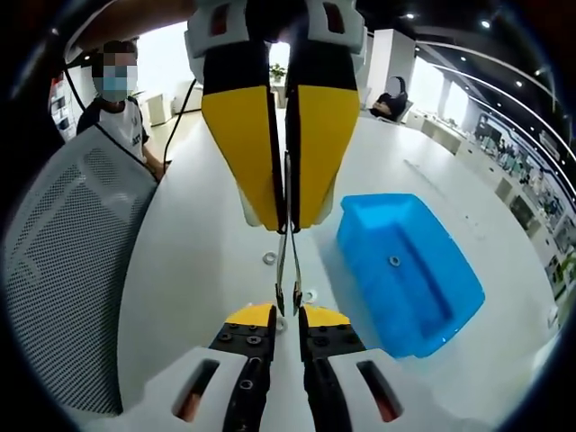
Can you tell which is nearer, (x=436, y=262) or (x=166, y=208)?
(x=436, y=262)

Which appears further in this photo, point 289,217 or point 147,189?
point 147,189

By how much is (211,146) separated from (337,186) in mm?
293

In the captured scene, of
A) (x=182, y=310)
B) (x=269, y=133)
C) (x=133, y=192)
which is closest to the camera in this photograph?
(x=269, y=133)

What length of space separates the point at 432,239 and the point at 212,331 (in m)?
0.255

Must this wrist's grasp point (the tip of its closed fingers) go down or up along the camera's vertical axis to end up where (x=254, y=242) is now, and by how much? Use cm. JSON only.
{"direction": "up", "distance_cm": 3.7}

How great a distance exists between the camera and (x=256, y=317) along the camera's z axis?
0.085 meters

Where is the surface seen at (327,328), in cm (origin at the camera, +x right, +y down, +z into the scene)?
(1.7, 5.0, 7.6)

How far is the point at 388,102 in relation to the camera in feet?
5.519

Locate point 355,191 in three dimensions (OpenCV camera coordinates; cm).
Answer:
(10.5, -4.7, 29.4)

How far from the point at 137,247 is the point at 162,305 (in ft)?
0.301

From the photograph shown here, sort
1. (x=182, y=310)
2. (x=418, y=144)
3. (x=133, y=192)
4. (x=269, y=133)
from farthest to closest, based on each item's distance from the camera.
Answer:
(x=418, y=144), (x=133, y=192), (x=182, y=310), (x=269, y=133)

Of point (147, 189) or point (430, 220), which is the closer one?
point (430, 220)

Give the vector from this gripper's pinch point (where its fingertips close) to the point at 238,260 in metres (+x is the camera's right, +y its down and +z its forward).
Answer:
(-0.057, -0.021, 0.060)

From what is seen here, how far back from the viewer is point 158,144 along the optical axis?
7.083 ft

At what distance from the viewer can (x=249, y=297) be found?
0.159 metres

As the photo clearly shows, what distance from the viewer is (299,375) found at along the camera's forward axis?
0.111 meters

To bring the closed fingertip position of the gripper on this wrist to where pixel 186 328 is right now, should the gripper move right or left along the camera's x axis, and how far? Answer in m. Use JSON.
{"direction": "left", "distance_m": 0.093}

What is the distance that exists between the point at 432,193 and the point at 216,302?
17.37 inches

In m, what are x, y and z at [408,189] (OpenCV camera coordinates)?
(0.235, -0.061, 0.323)

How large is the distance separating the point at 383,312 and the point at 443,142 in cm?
332.3

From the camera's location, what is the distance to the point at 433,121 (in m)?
2.020

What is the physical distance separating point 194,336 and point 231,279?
0.066 meters

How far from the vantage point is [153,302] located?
135 millimetres

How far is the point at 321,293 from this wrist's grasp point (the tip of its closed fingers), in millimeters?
50

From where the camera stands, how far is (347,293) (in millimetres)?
168

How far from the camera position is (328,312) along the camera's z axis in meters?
0.090
